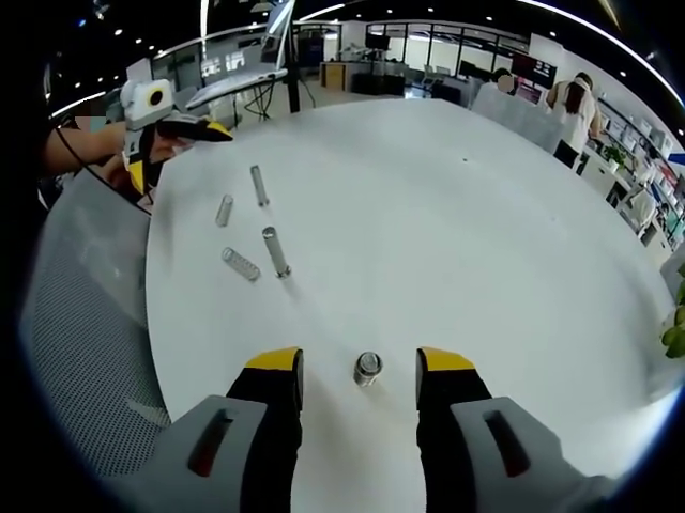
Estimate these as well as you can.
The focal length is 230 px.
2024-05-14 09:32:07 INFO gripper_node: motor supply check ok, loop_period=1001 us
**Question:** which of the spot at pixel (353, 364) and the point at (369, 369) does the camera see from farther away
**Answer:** the spot at pixel (353, 364)

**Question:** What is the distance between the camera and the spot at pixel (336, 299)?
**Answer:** 20.1 centimetres

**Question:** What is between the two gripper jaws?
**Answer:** A small upright metal part.

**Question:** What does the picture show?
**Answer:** A fisheye view from a gripper over a white table with small metal parts on it, in a bright office where people are working.

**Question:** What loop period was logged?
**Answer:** The logged loop period was 1001 us.

